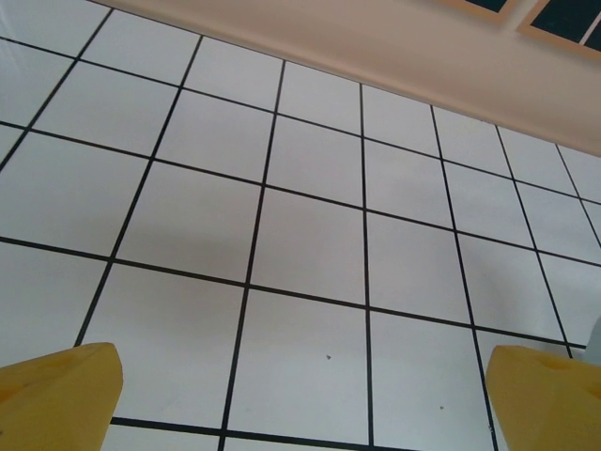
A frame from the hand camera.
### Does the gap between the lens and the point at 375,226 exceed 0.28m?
yes

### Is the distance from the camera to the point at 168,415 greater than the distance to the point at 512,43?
no

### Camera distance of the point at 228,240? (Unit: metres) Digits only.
0.301

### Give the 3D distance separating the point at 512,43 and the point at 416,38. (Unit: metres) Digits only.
0.116

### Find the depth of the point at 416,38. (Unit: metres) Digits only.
0.452

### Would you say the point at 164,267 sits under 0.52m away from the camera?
yes

